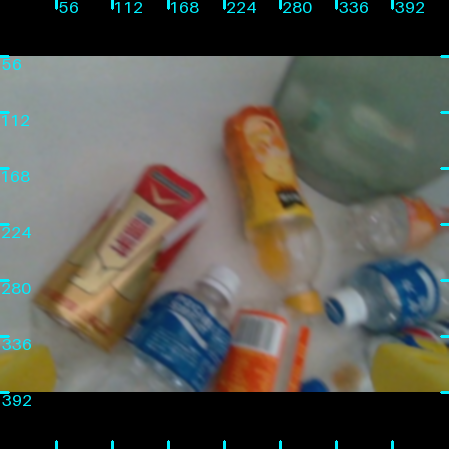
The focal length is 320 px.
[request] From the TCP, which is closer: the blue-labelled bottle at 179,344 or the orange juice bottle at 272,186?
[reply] the blue-labelled bottle
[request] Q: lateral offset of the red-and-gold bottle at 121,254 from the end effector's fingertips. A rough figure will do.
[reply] left 60 millimeters
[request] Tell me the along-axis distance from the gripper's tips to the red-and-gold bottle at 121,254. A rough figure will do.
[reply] approx. 120 millimeters
